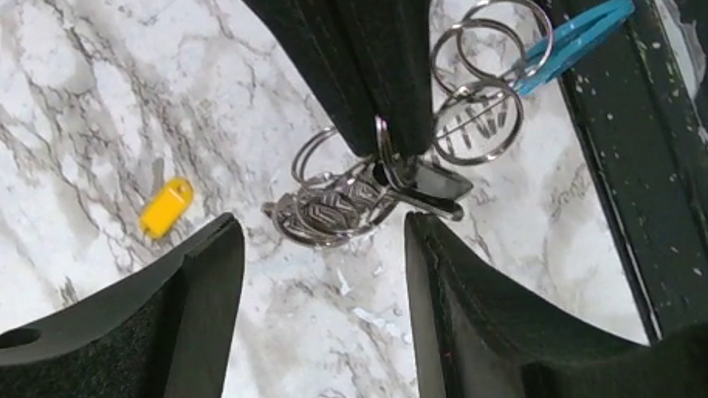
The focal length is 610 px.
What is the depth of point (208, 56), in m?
0.424
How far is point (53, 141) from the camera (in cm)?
44.7
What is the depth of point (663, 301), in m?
0.379
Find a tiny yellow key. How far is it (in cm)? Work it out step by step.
Location: (166, 206)
Opposite edges: (144, 234), (187, 182)
Span in the image = sqrt((187 - 144)^2 + (234 - 182)^2) = 67 px
Actual span ≈ 5.0 cm
Depth = focal length * actual span / span in the image = 610 * 5.0 / 67 = 45.5 cm
